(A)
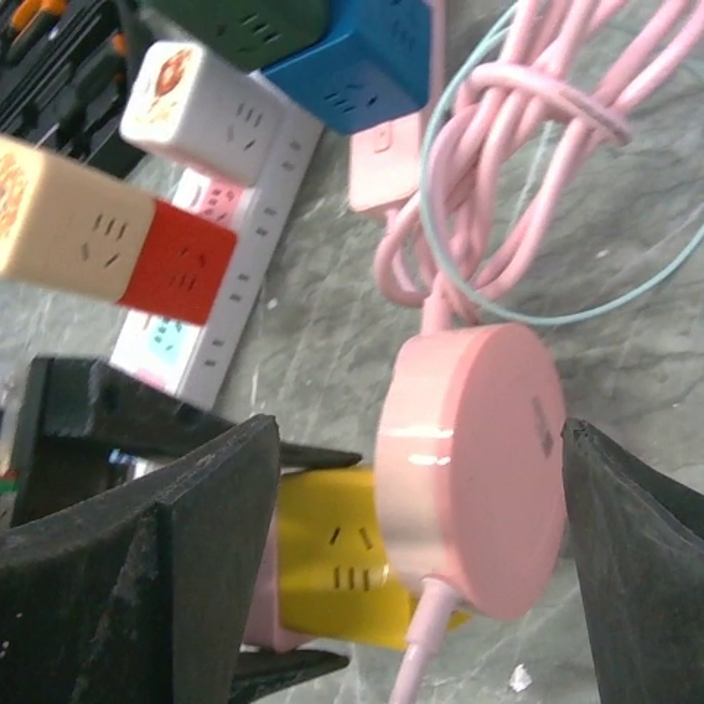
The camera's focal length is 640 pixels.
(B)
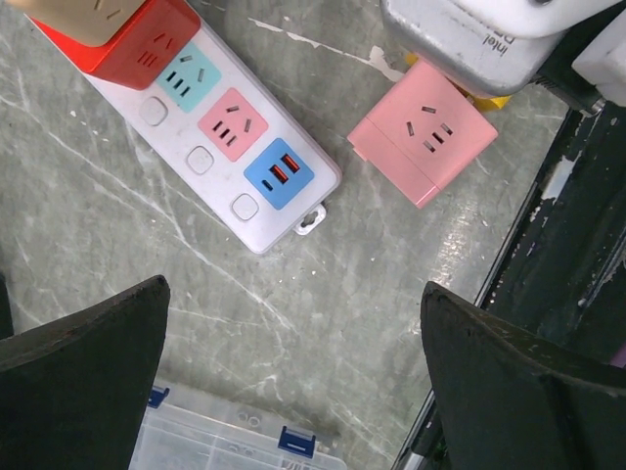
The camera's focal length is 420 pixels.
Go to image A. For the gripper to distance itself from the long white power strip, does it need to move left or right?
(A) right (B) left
(A)

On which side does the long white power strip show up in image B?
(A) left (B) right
(A)

